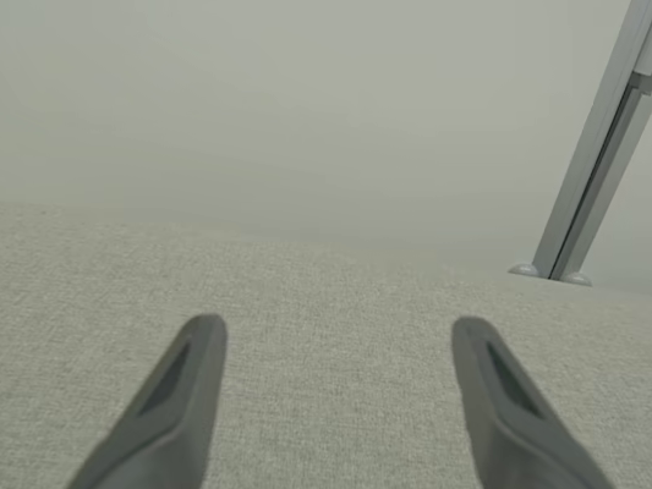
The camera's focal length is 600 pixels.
Question: How far does the spot at 554,385 lie from the point of view of this shot? Use cm.
Answer: In this image, the depth of the spot at 554,385 is roughly 31.0 cm.

Question: Say which is more distant from the camera: the spot at 416,461 or the spot at 448,186.
Answer: Of the spot at 416,461 and the spot at 448,186, the more remote from the camera is the spot at 448,186.

Question: Tell me if the spot at 42,423 is nearer to the camera than 60 cm.
Answer: yes

Question: Is the spot at 370,433 set back farther from the camera than the spot at 85,64?
Answer: no

Question: What's the depth of the spot at 585,50 in this frame? Use cm.
Answer: Judging by eye, the spot at 585,50 is 64.9 cm from the camera.

Question: How much distance lies between the spot at 554,385 and the spot at 85,64, point to point? Use cm.
Answer: distance from the spot at 554,385 to the spot at 85,64 is roughly 62.3 cm

